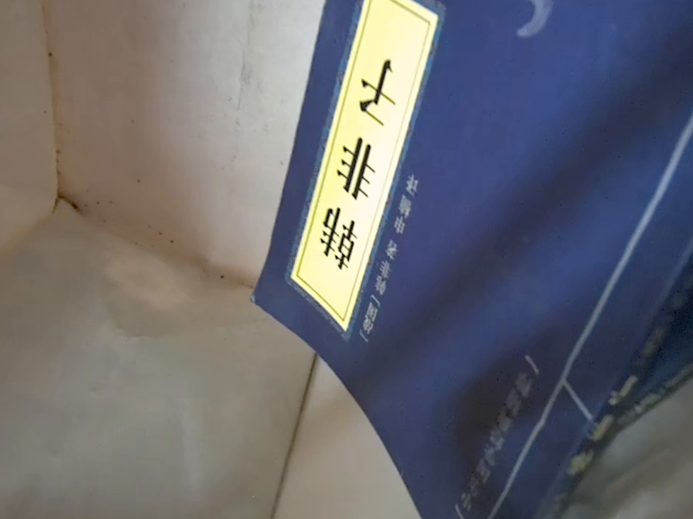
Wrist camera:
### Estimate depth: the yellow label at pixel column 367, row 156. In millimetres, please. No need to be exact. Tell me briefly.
Somewhere near 132 millimeters.

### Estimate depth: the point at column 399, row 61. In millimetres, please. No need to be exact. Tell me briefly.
Somewhere near 118 millimeters.

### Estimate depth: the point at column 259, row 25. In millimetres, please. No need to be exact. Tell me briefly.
Somewhere near 179 millimeters.

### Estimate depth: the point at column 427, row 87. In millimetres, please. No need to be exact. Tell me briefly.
Somewhere near 112 millimeters.

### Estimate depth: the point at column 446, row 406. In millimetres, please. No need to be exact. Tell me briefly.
Somewhere near 120 millimeters.

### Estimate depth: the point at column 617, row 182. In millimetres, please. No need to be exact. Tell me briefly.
Somewhere near 76 millimeters.

